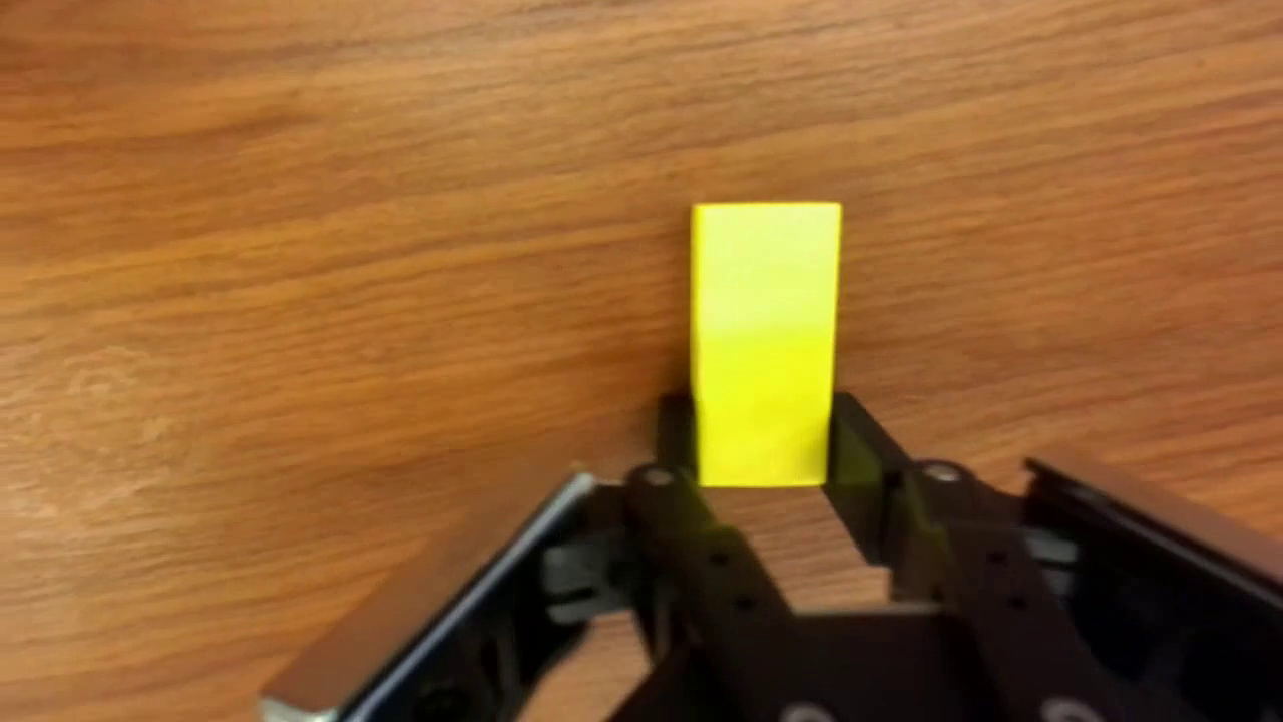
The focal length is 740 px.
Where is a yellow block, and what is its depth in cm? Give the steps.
Pixel: (764, 244)
Endpoints: (766, 204), (766, 486)
Size in the image = 486 − 204 = 282 px
True size ≈ 5.9 cm
Distance from the camera = focal length × true size / size in the image = 740 × 5.9 / 282 = 15.5 cm
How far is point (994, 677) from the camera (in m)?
0.076
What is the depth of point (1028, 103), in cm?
15.5
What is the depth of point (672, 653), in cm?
8.9
